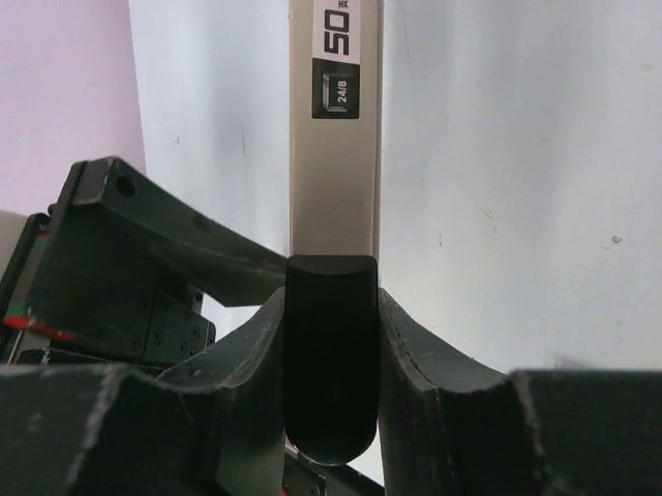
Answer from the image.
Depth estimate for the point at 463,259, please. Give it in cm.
roughly 27.5 cm
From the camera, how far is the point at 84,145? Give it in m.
roughly 0.552 m
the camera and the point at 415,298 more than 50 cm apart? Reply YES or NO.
NO
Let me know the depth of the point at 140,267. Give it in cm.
roughly 16.4 cm
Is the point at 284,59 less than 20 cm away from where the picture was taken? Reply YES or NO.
NO
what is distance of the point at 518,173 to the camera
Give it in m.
roughly 0.241 m
